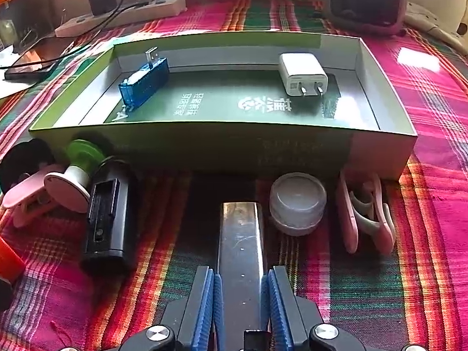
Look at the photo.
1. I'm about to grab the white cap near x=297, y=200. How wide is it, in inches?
It measures about 1.0 in.
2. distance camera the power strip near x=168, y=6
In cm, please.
It's about 40.9 cm away.
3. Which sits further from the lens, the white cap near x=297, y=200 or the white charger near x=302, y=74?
The white charger.
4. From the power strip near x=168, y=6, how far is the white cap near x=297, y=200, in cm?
approx 44.7 cm
